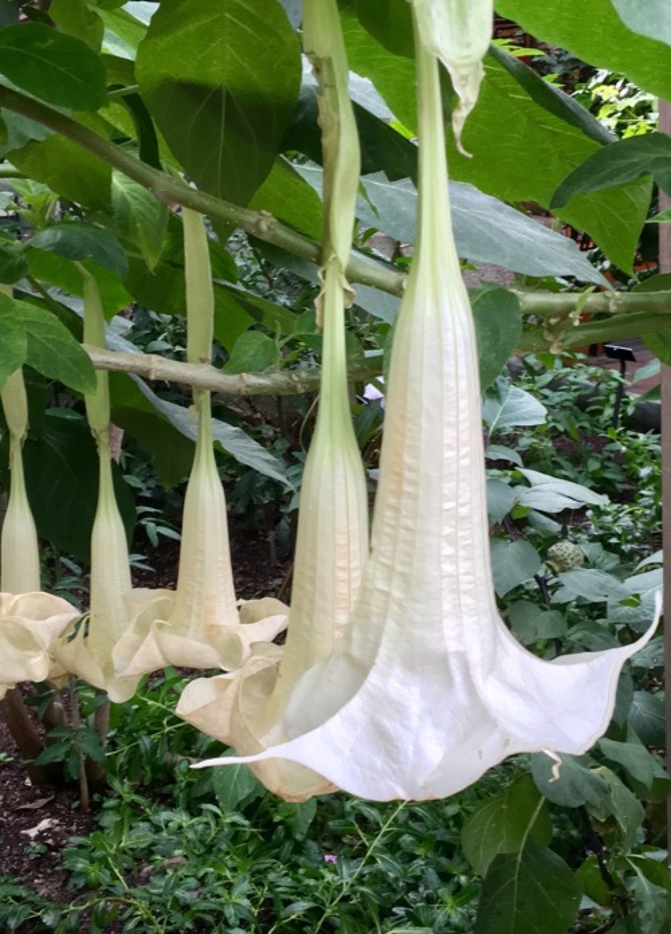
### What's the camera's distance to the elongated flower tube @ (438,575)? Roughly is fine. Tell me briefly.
55 centimeters from the camera.

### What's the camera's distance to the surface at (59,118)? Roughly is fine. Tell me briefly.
80 centimeters or so.

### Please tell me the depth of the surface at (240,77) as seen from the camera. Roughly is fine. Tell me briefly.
78 centimeters from the camera.

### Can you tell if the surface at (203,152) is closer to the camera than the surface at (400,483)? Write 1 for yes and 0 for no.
0

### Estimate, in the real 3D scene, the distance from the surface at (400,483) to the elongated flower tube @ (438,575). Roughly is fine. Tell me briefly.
About 3 centimeters apart.

